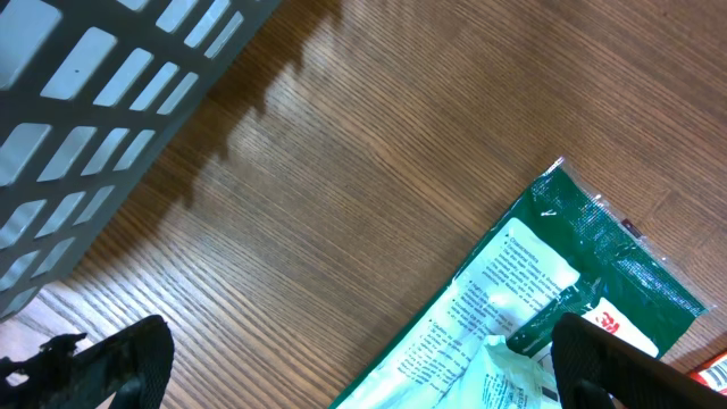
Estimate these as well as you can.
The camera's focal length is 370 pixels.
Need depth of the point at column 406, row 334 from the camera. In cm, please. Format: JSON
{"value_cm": 22.7}
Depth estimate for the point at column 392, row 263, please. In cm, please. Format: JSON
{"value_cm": 23.9}
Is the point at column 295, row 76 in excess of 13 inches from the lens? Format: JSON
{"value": false}
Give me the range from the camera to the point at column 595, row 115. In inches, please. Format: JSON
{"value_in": 8.9}
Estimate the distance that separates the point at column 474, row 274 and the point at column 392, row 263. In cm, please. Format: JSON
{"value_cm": 5.1}
